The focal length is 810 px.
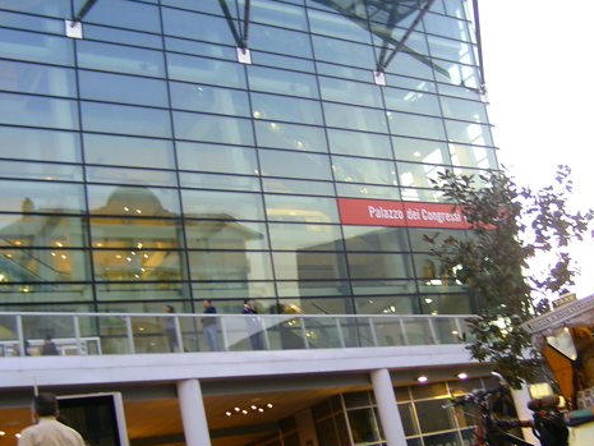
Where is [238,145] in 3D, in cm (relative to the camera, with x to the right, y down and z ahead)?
(-201, -266, 2779)

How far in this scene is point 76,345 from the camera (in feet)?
57.5

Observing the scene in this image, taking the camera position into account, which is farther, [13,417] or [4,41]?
[4,41]

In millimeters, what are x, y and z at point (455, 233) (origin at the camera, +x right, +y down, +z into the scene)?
(6094, 393, 30942)

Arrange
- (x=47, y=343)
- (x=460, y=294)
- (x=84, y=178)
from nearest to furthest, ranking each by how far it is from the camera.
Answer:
(x=47, y=343), (x=84, y=178), (x=460, y=294)

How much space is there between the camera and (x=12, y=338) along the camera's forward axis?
659 inches

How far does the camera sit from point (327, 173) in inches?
1153

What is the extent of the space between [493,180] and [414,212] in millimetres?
11120

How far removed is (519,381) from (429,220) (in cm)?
1400

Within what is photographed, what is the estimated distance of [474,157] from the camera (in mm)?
33691

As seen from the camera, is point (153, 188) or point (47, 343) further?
point (153, 188)

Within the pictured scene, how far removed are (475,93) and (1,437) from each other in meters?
24.3

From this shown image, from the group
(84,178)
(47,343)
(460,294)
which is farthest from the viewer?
(460,294)

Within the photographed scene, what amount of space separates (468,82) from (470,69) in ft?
2.89

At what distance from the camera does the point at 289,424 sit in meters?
27.1

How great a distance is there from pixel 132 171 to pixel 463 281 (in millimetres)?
11659

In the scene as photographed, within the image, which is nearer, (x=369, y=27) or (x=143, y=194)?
(x=143, y=194)

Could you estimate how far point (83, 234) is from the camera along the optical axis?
23.8 metres

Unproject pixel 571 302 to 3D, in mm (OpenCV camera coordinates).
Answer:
(3576, 1031, 10415)

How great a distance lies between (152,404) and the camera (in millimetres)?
19681

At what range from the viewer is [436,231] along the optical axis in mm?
30544

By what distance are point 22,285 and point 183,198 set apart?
582 centimetres

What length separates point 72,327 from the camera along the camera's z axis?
17536mm
